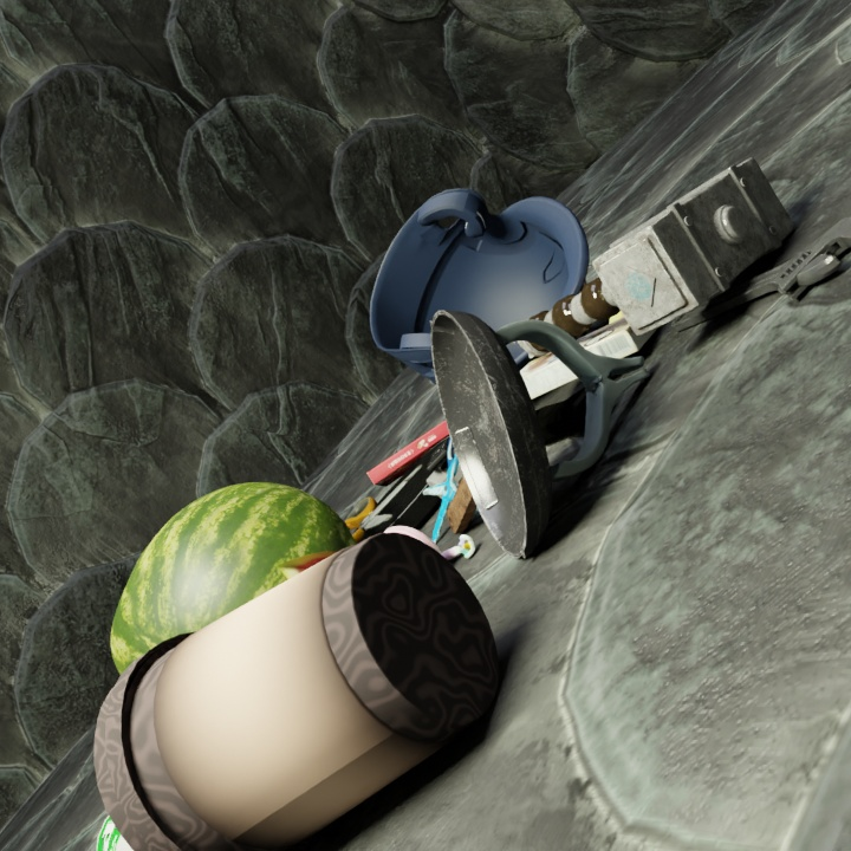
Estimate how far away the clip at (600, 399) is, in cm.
89.7
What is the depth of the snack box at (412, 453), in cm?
148.3
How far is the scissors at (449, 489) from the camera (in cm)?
113.1
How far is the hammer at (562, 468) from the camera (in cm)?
111.2
